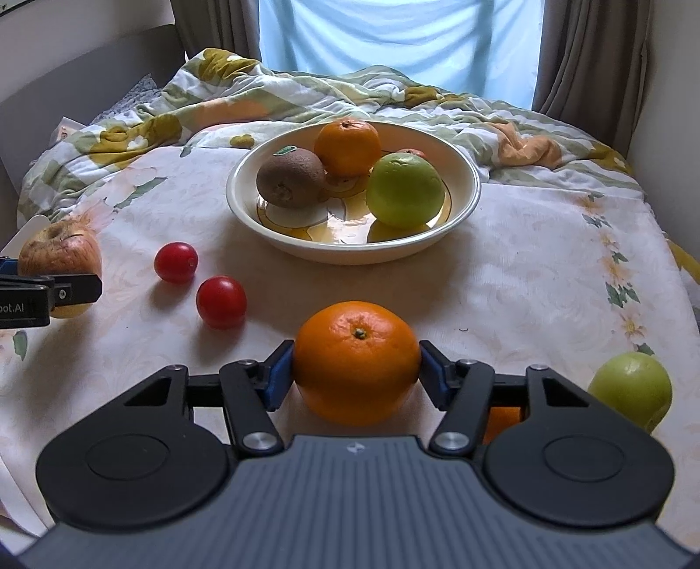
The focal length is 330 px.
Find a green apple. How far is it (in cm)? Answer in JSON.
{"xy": [404, 188], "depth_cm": 20.5}
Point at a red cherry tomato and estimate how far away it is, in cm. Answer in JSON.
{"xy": [222, 303], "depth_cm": 17.1}
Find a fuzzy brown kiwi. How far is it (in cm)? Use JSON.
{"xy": [290, 178], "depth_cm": 22.4}
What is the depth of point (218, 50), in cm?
93.2
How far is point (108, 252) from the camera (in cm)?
23.3
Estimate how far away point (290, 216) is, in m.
0.244
